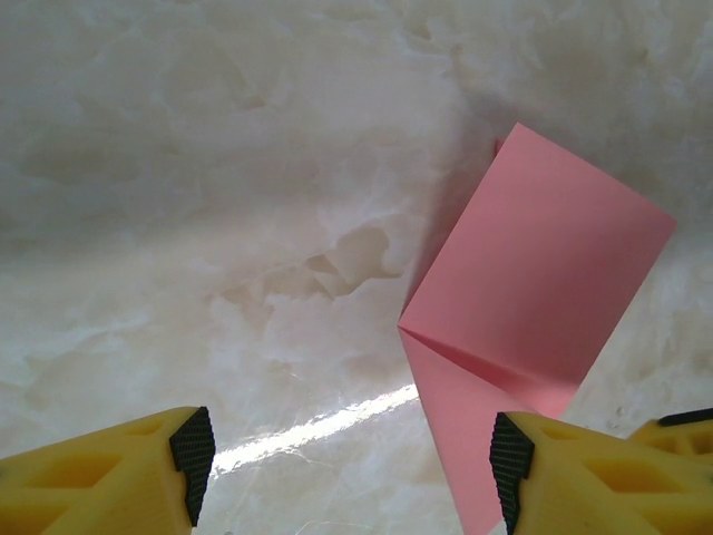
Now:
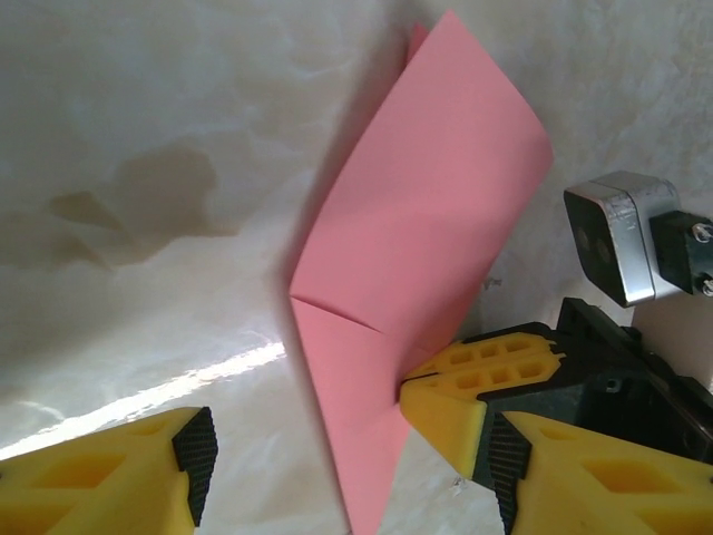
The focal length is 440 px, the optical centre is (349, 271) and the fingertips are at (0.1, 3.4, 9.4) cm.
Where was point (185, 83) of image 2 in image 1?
[371, 190]
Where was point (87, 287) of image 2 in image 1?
[319, 309]
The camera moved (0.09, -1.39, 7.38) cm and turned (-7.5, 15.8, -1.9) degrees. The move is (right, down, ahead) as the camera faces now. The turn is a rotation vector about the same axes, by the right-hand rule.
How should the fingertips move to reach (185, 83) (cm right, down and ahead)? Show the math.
Match in image 1: (371, 190)
Lens distortion: small
With the camera's turn undone = (371, 190) rotated by (7.5, -15.8, 1.9) degrees = (250, 124)
Disparity in x = 250 - 185 = 65 px
Pixels from centre = 250 - 349 = -99 px
Depth = (focal length * move right - pixels from centre * move ahead) / disparity = (440 * 0.09 - (-99) * 7.38) / 65 = (39.6 - (-730.62)) / 65 = 770.22 / 65 = 11.8 cm
Right of the camera = (x - centre x) * depth / focal length = (185 - 349) * 11.8 / 440 = -4.4 cm
Down from the camera = (y - centre y) * depth / focal length = (83 - 271) * 11.8 / 440 = -5.0 cm
From the fingertips = (right, down, depth) - fingertips = (-4.4, -5.0, 11.8) - (0.1, 3.4, 9.4) = (-4.5, -8.4, 2.4) cm
Between the fingers? no
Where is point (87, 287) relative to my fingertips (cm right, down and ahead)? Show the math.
Match in image 1: (319, 309)
Lens distortion: small
With the camera's turn undone = (319, 309) rotated by (7.5, -15.8, 1.9) degrees = (191, 248)
Disparity in x = 191 - 87 = 104 px
Pixels from centre = 191 - 349 = -158 px
Depth = (focal length * move right - pixels from centre * move ahead) / disparity = (440 * 0.09 - (-158) * 7.38) / 104 = (39.6 - (-1166.04)) / 104 = 1205.64 / 104 = 11.6 cm
Right of the camera = (x - centre x) * depth / focal length = (87 - 349) * 11.6 / 440 = -6.9 cm
Down from the camera = (y - centre y) * depth / focal length = (287 - 271) * 11.6 / 440 = 0.4 cm
From the fingertips = (right, down, depth) - fingertips = (-6.9, 0.4, 11.6) - (0.1, 3.4, 9.4) = (-7.0, -3.0, 2.2) cm
Between the fingers? no
